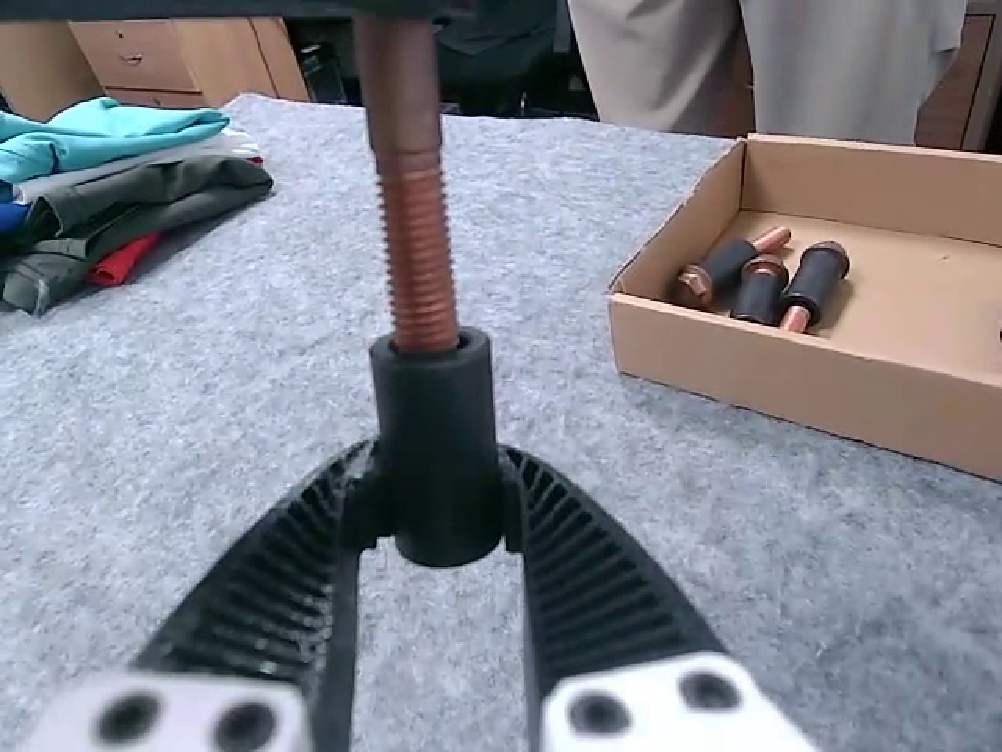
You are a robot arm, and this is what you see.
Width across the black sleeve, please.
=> 20 mm.
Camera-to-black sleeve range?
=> 115 mm.
